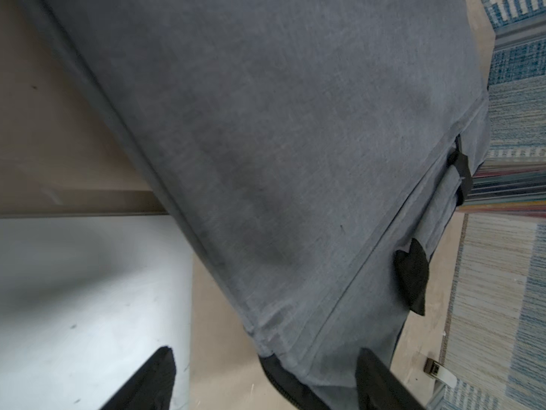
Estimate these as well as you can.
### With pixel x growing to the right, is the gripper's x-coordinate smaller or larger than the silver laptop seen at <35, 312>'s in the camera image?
larger

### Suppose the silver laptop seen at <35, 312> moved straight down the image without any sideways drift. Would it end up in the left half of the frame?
yes

